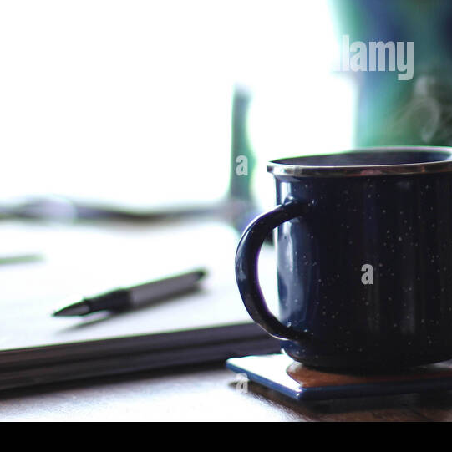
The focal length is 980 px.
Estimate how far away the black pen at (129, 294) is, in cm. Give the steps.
Opposite edges: (52, 315), (206, 277)
True span across the line of sight ≈ 9.2 cm
Span in the image = √((206 - 52)² + (315 - 277)²) = 159 px
Depth = focal length × true span / span in the image = 980 × 9.2 / 159 = 56.7 cm
